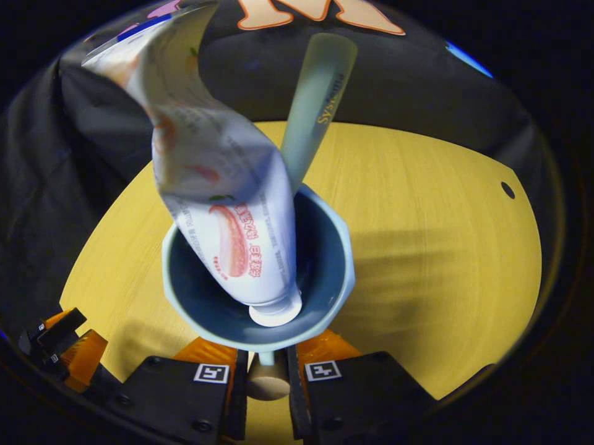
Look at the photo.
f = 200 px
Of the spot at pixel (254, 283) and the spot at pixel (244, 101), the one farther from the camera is the spot at pixel (244, 101).
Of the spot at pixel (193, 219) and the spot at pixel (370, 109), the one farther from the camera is the spot at pixel (370, 109).
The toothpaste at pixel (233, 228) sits 6.5 cm from the camera.
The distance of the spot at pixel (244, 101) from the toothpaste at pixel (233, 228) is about 49.7 cm.
